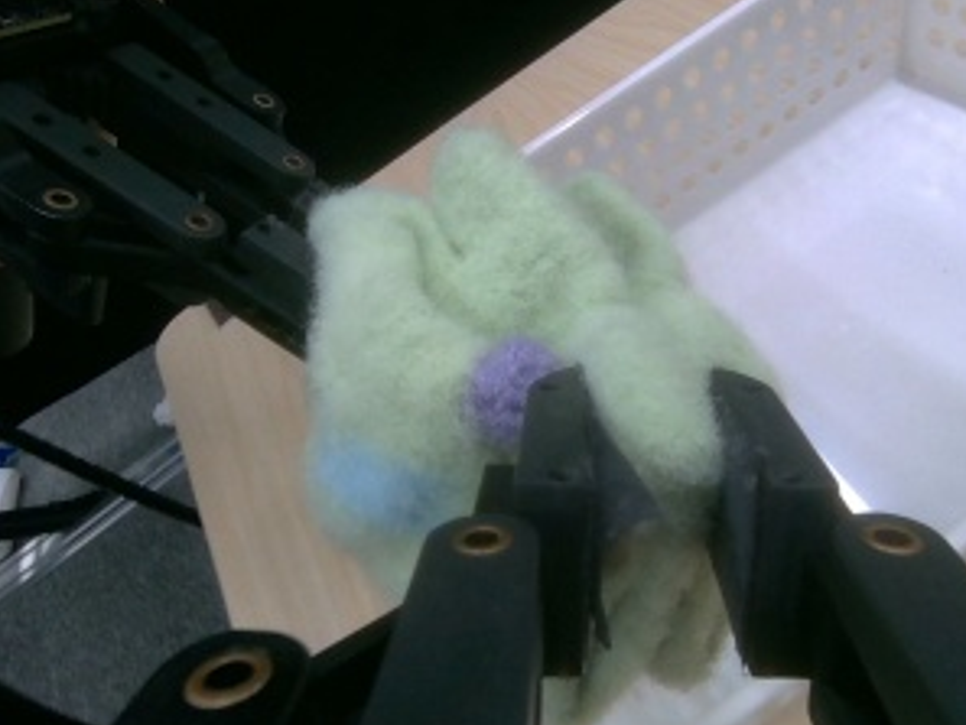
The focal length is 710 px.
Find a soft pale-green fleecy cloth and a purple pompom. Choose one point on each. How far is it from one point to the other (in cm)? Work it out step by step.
Soft pale-green fleecy cloth: pixel (538, 261), depth ≈ 9.9 cm
Purple pompom: pixel (518, 362), depth ≈ 9.3 cm
Difference in the image plane ≈ 1.4 cm
Depth difference = 9.9 - 9.3 = 0.6 cm
Distance = √(difference in the image plane² + depth difference²) = √(1.4² + 0.6²) = 1.5 cm
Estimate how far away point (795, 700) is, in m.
0.22
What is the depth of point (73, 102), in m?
0.16
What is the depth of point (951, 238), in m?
0.29
